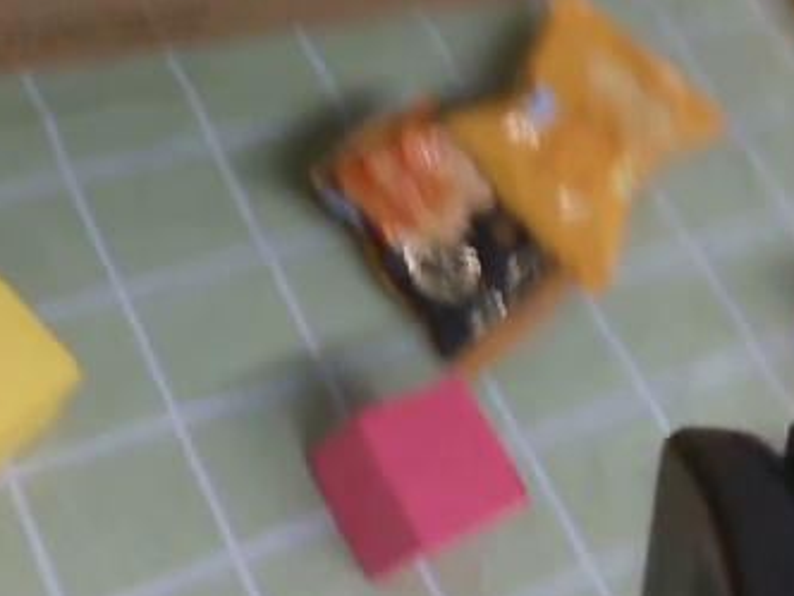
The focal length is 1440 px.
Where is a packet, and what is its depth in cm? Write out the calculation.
Pixel: (484, 209)
Edges: (478, 103), (612, 275)
Apparent span = sqrt((612 - 478)^2 + (275 - 103)^2) = 218 px
Actual span ≈ 6.9 cm
Depth = focal length * actual span / apparent span = 1440 * 6.9 / 218 = 45.6 cm
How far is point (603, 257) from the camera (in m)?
0.450
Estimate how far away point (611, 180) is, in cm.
45.6
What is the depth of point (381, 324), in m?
0.434
